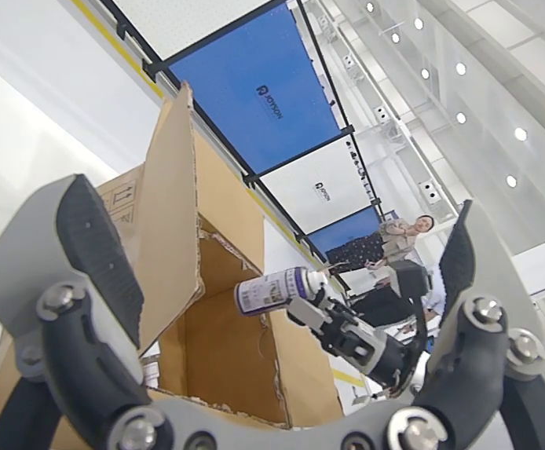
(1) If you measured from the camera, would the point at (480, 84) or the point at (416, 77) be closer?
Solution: The point at (480, 84).
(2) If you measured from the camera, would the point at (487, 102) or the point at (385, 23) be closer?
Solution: The point at (487, 102).
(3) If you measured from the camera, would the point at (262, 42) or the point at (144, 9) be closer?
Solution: The point at (144, 9).
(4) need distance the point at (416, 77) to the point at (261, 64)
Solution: 5.68 meters.
